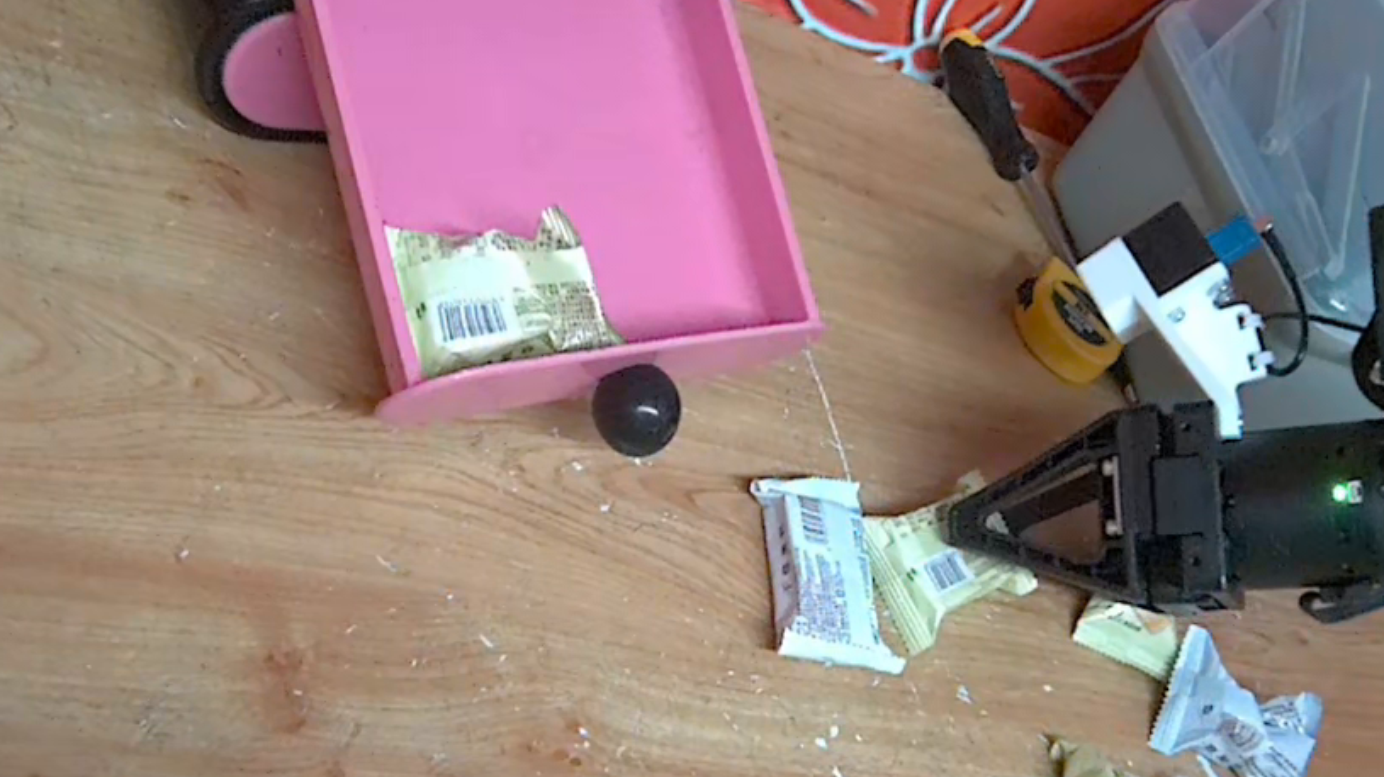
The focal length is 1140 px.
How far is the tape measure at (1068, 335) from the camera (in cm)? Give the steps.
Real span ≈ 6.1 cm
Edges: (1029, 277), (1097, 378)
Apparent span = √((1097 − 1029)² + (378 − 277)²) = 122 px
Distance from the camera = focal length × real span ÷ apparent span = 1140 × 6.1 ÷ 122 = 57.0 cm
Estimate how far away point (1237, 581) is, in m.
0.403
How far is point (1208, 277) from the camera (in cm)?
44.3
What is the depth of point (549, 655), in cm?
37.2
